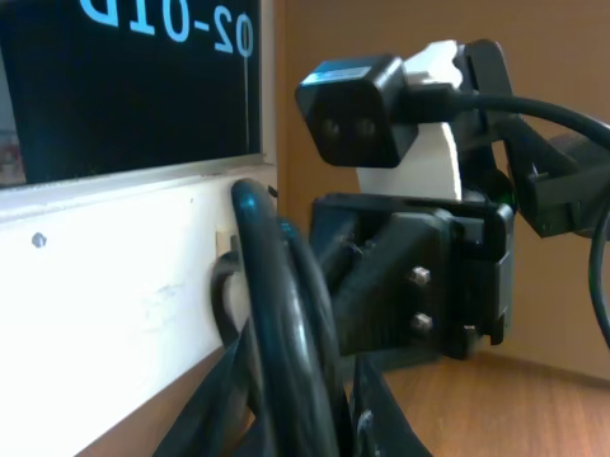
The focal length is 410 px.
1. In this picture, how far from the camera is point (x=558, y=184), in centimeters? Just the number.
20.7
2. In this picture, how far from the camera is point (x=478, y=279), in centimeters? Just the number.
17.6
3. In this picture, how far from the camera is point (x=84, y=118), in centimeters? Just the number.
63.0
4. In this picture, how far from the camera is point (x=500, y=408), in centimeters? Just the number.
70.6
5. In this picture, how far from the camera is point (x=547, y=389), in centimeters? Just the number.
75.3
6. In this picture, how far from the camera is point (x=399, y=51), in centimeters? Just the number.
82.1
